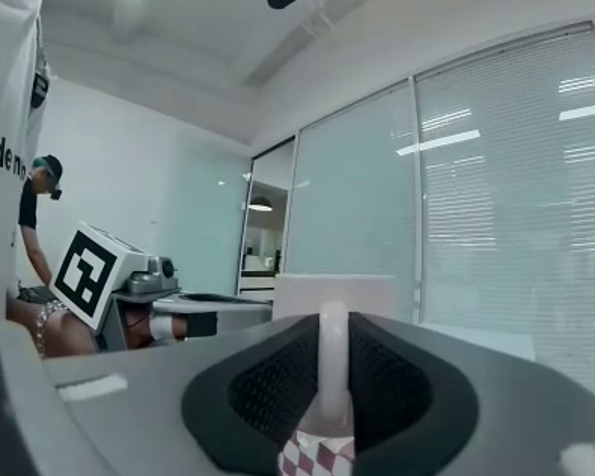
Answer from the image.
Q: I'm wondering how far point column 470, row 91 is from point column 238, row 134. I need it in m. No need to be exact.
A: 2.92 meters
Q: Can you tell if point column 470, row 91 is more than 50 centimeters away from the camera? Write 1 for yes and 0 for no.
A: 1
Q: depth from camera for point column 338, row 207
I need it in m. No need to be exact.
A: 1.71 meters
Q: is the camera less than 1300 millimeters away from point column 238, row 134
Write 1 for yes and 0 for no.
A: 0
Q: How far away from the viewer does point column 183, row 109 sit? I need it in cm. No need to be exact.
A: 264 centimeters
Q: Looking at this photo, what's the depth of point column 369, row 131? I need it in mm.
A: 1512 millimeters
